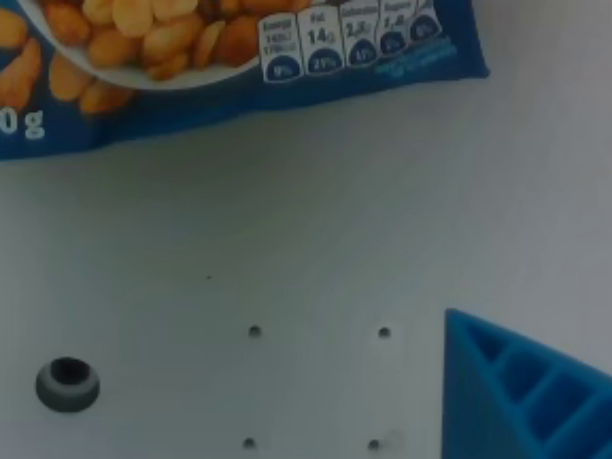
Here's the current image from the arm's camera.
Q: Is a grey metal table visible? Answer yes or no.
A: Yes.
